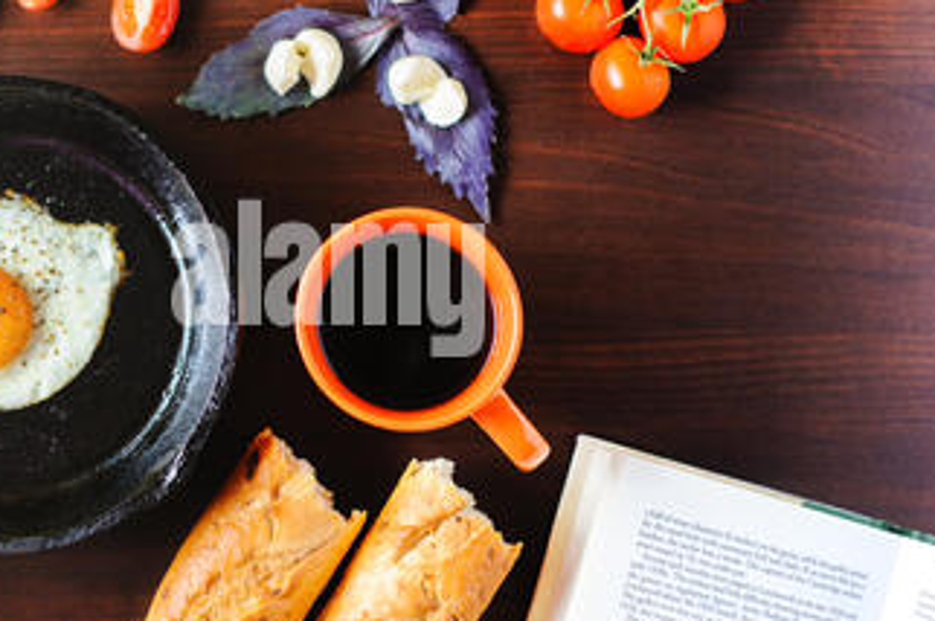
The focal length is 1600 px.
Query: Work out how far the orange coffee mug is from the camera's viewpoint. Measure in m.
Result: 0.581 m
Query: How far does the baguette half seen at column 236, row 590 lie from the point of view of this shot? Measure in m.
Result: 0.579 m
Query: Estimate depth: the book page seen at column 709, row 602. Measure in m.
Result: 0.620 m
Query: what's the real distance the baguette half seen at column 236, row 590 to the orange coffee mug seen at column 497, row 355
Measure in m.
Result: 0.127 m
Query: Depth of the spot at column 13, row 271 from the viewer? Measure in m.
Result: 0.606 m
